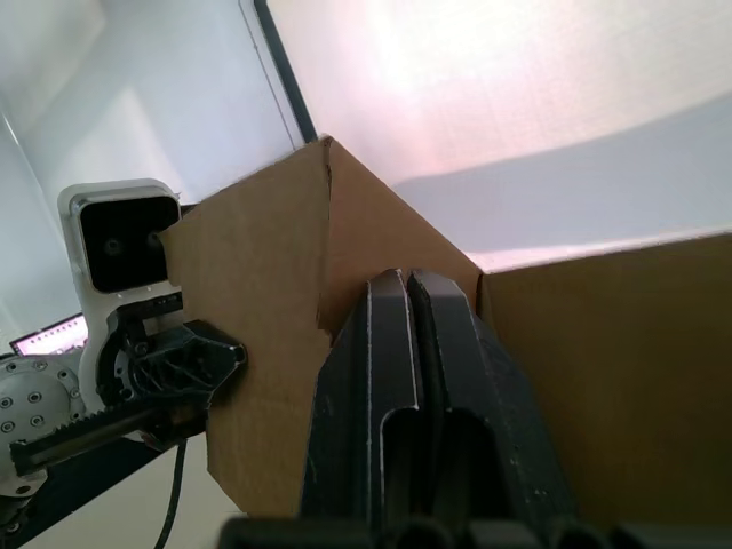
please estimate depth for the spot at [66, 365]
Give it in centimeters. Answer in a sentence. Answer: In this image, the depth of the spot at [66, 365] is roughly 23.0 centimeters.
For this image, determine the depth of the spot at [224, 220]. Give it in centimeters. Answer in a sentence. Answer: In camera coordinates, the spot at [224, 220] has a depth of 13.4 centimeters.
I'm checking: the spot at [257, 225] further than 6 centimeters from the camera? Write 1 for yes and 0 for no. Answer: 1
Compare the spot at [485, 24] with the spot at [105, 348]: which one is closer to the camera? Answer in a sentence. Answer: Of the spot at [485, 24] and the spot at [105, 348], the lower depth value goes to the spot at [105, 348].
What's farther from the viewpoint: the spot at [102, 332] or the spot at [432, 386]? Answer in a sentence. Answer: Measured from the camera, the farther of the spot at [102, 332] and the spot at [432, 386] is the spot at [102, 332].
How far off is the spot at [105, 348] from the spot at [432, 386]? Give it in centimeters. Answer in a sentence. Answer: Taking depth into account, the spot at [432, 386] and the spot at [105, 348] are 16.8 centimeters apart.
Distance between the spot at [102, 332] and the spot at [224, 220] please
Give it in centimeters. Answer in a sentence. Answer: The Euclidean distance from the spot at [102, 332] to the spot at [224, 220] measures 9.7 centimeters.
